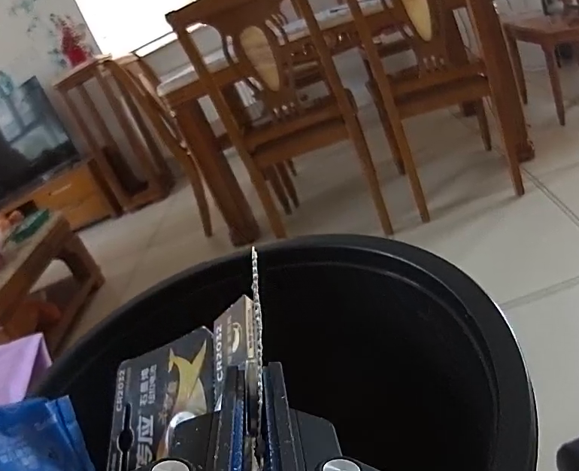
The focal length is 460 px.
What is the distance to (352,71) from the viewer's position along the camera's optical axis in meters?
3.022

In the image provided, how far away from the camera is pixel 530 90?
2503mm

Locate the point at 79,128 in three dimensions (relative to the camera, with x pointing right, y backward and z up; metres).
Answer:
(-1.476, -3.030, 0.790)

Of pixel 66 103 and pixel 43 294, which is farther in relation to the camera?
pixel 66 103

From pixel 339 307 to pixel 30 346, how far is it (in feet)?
1.025

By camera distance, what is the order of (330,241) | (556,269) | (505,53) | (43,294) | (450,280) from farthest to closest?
(43,294)
(505,53)
(556,269)
(330,241)
(450,280)

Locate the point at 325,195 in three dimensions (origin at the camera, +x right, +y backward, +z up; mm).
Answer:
(171, -2226, 193)

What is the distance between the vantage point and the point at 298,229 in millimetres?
2029

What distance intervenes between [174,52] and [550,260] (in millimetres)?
3005

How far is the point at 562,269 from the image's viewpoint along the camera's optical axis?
1218mm

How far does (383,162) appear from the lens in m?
2.280

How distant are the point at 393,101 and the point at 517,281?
0.728m

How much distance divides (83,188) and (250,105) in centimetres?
195.3

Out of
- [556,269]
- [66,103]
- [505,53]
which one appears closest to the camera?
[556,269]

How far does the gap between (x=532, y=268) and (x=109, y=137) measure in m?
2.966

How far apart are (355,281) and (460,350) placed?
85 mm

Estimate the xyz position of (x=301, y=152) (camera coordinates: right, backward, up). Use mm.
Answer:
(46, -1634, 293)

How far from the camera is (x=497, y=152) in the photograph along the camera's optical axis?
1.968 m

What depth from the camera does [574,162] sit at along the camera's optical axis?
1672mm

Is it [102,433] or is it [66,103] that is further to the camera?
[66,103]

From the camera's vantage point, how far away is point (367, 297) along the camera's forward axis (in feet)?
0.872

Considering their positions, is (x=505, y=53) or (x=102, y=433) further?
(x=505, y=53)

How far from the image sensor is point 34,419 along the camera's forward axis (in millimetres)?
168
